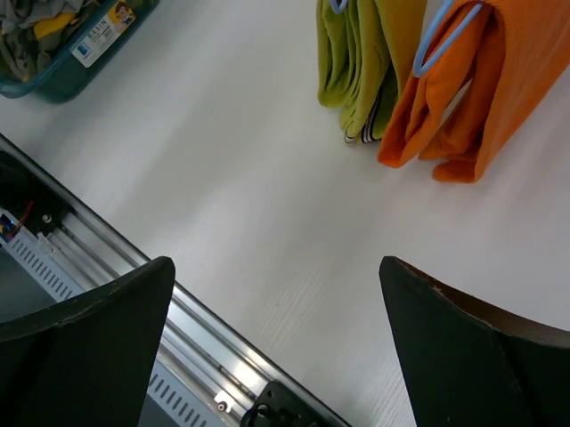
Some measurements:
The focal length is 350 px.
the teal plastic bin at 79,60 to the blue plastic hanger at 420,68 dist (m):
0.572
